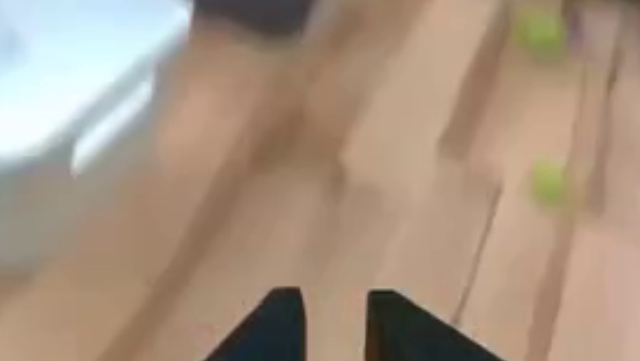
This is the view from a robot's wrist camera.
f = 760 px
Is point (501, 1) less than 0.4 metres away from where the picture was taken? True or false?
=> False
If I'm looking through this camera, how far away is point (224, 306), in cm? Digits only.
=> 33.1
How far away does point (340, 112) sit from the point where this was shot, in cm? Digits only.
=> 43.9
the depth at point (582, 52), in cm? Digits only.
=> 54.8
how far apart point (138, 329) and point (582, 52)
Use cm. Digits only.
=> 38.4
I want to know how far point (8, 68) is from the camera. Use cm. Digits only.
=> 39.2
